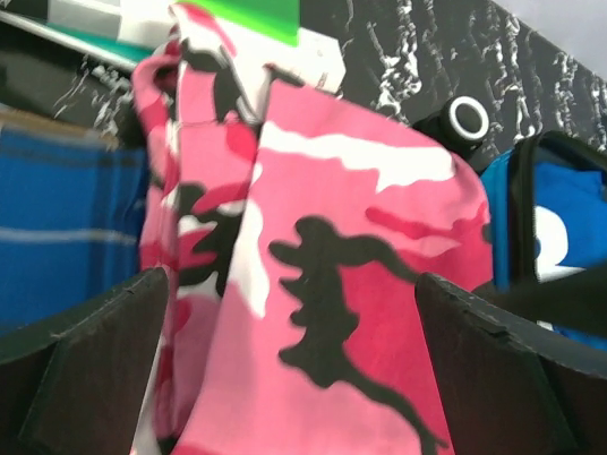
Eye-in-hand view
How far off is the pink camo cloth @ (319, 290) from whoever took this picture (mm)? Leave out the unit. 263
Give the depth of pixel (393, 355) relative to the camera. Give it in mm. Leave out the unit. 276
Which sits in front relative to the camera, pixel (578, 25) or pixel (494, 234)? pixel (494, 234)
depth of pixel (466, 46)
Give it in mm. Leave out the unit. 558
